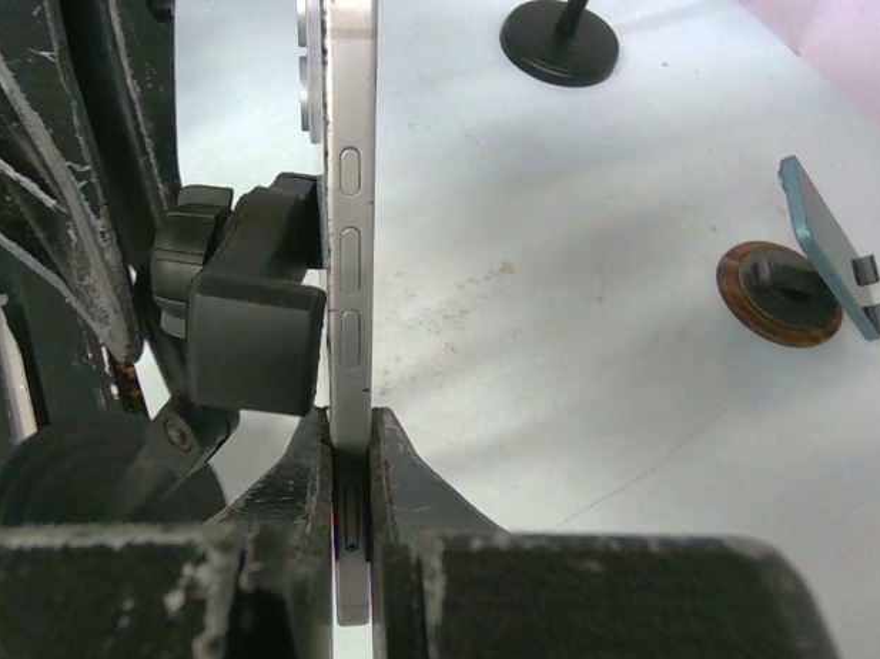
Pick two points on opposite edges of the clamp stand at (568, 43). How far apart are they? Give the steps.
Physical size: about 11.4 cm
Edges: (501, 43), (618, 43)
Size in pixels = 618 - 501 = 117 px
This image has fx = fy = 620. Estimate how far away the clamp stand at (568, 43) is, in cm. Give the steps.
Depth = focal length * physical size / size in pixels = 620 * 11.4 / 117 = 60.4 cm
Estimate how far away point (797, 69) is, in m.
0.610
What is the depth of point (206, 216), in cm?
14.6
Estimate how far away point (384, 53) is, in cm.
55.6
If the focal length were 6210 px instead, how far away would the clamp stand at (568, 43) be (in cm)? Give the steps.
Depth = focal length * physical size / size in pixels = 6210 * 11.4 / 117 = 605.1 cm
